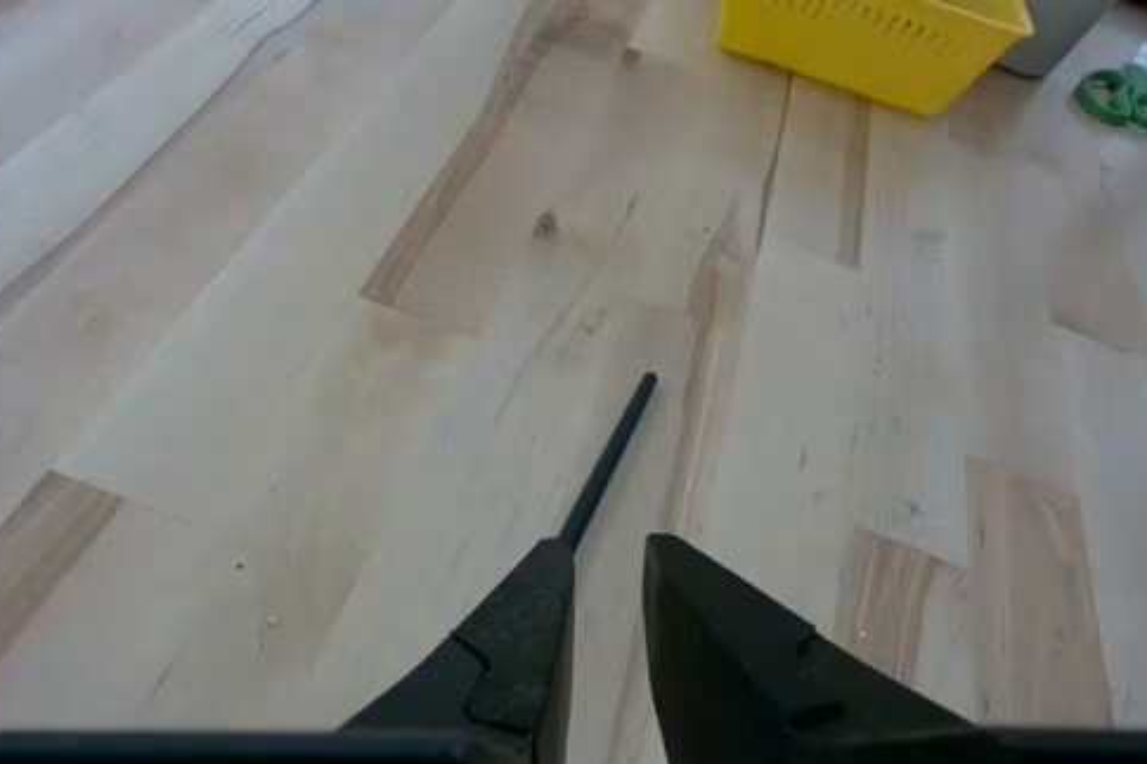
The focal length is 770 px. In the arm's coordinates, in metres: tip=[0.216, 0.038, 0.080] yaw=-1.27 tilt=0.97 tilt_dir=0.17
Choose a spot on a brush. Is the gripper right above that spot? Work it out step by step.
Brush: at (608, 462)
Spot straight below the gripper: (511, 730)
Gap right in the picture ≈ 0.028 m
Gap up in the picture ≈ 0.080 m
Picture right, in the arm's axes = (cos(yaw), sin(yaw)) = (cos(-1.27), sin(-1.27)) = (0.296, -0.955)
Picture up, in the arm's axes = (-sin(yaw), cos(yaw)) = (0.955, 0.296)
Move = gap right × picture right + gap up × picture up = 0.028 × (0.296, -0.955) + 0.080 × (0.955, 0.296) = (0.085, -0.003) m
New position = tip + move = (0.216, 0.038) + (0.085, -0.003) = (0.301, 0.035) m
Distance to move = √(0.085² + (-0.003)²) = 0.085 m
Lined up (within 0.02 m)? 0.085 ≥ 0.02, so no
